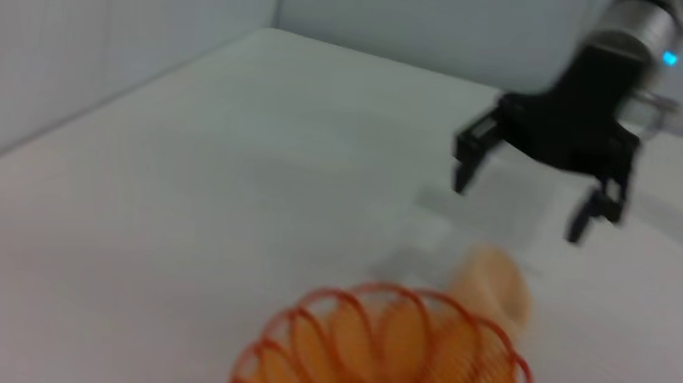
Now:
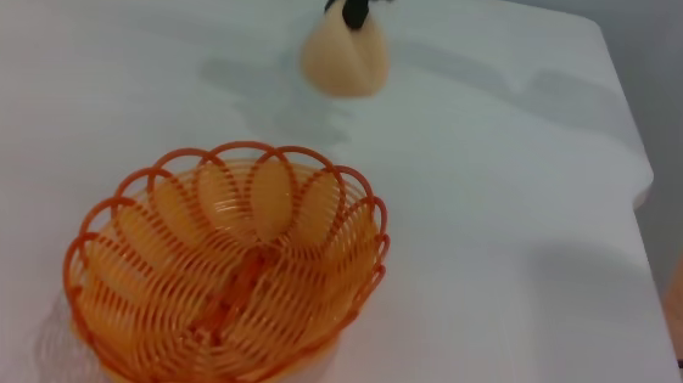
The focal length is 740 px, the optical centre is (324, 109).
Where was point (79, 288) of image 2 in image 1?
out of view
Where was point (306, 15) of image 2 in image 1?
[422, 124]
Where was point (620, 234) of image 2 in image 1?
out of view
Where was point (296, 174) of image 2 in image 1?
[431, 319]
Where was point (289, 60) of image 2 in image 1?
[408, 175]
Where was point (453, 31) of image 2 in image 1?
hidden
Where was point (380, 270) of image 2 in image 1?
out of view
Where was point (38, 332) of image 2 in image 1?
out of view
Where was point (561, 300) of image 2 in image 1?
out of view
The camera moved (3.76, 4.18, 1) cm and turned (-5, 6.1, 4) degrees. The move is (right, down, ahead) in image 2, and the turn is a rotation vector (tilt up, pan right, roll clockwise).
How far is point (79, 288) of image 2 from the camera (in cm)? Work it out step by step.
In image 1: out of view, so can't triangulate
Depth by eye ≈ 30.6 cm
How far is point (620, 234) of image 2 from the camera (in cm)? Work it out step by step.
In image 1: out of view, so can't triangulate
Depth by eye ≈ 48.5 cm
